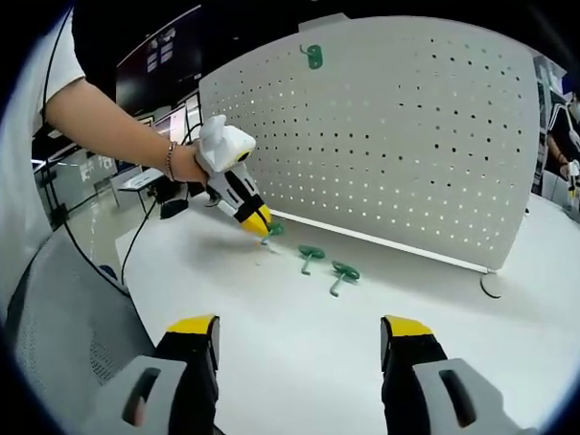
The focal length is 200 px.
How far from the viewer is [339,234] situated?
1.210 feet

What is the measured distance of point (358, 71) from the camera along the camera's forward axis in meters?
0.224

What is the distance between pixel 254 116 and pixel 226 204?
207mm

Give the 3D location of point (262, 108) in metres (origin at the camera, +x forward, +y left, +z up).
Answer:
(0.359, 0.056, 0.216)

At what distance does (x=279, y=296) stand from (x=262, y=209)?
0.149 m

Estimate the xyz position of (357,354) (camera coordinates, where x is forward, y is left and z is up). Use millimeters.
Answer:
(166, -68, -142)

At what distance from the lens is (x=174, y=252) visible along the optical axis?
14.48 inches

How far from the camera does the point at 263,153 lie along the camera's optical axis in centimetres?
41.1

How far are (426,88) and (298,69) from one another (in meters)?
0.204

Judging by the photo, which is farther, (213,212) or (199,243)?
(213,212)

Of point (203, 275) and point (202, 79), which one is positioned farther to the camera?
point (202, 79)

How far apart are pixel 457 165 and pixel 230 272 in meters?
0.373

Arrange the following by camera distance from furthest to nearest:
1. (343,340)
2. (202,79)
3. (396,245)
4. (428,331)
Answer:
(202,79) > (396,245) > (343,340) > (428,331)

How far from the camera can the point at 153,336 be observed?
190 mm

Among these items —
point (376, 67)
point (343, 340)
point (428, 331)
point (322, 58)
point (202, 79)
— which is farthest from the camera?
point (202, 79)

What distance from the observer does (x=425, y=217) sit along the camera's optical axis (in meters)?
0.259

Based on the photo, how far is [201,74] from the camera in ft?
1.686

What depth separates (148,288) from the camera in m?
0.273

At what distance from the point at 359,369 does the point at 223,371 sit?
0.140 m

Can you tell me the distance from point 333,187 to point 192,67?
65.7cm

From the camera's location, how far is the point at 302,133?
0.333 meters

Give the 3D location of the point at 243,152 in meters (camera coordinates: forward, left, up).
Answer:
(0.274, 0.066, 0.092)

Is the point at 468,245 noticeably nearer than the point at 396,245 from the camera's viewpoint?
Yes
